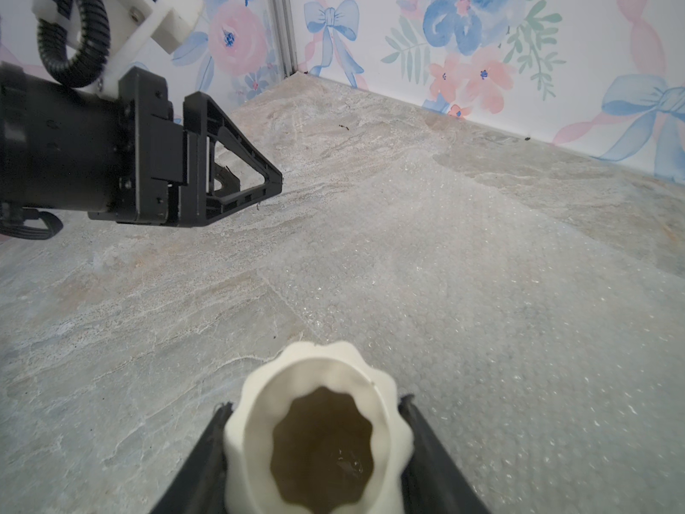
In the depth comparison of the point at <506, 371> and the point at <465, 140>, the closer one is the point at <506, 371>.
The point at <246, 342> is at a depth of 0.290 m.
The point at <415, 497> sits 0.073 m from the camera.
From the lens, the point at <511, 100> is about 0.488 m away.
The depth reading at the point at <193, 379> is 0.270 m.
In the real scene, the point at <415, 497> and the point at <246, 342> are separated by 0.247 m, point to point.
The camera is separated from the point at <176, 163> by 0.143 m.
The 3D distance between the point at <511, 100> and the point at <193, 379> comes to 0.594 m.
